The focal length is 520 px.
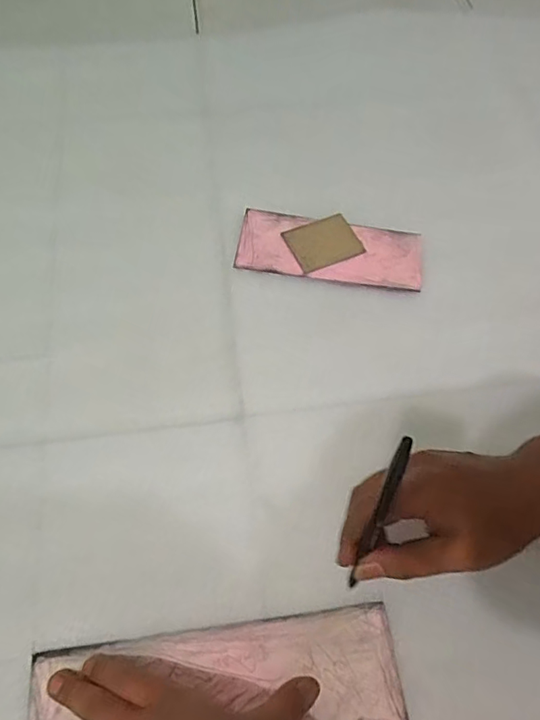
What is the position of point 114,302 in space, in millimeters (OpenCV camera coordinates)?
(-149, -55, 494)

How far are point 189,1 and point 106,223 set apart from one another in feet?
1.36

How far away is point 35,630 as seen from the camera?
37.2cm

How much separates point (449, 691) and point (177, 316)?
37.0 centimetres

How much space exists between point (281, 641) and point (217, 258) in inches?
13.51

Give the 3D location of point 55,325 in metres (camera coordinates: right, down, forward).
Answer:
(-0.201, -0.033, 0.483)

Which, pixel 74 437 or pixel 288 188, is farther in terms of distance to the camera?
pixel 288 188

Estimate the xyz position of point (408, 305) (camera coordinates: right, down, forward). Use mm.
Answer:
(133, -52, 499)

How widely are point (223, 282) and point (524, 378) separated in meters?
0.29

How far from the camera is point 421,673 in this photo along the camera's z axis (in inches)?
14.28

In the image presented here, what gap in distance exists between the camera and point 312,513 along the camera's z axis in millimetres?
414

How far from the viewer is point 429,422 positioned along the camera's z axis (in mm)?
454

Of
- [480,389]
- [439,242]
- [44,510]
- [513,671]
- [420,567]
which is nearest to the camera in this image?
[420,567]

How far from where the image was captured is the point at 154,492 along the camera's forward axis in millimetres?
417

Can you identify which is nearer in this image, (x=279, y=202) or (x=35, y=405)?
(x=35, y=405)

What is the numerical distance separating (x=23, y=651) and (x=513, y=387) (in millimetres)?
446

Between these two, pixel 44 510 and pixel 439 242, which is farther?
pixel 439 242

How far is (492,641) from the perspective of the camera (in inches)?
14.62

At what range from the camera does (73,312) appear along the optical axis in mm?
490

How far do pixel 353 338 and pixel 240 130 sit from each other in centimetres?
30.6

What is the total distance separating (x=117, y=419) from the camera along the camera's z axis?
443mm

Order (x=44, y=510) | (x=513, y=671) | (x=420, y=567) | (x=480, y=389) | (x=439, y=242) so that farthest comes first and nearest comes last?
1. (x=439, y=242)
2. (x=480, y=389)
3. (x=44, y=510)
4. (x=513, y=671)
5. (x=420, y=567)

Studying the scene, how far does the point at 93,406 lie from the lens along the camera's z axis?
0.45m
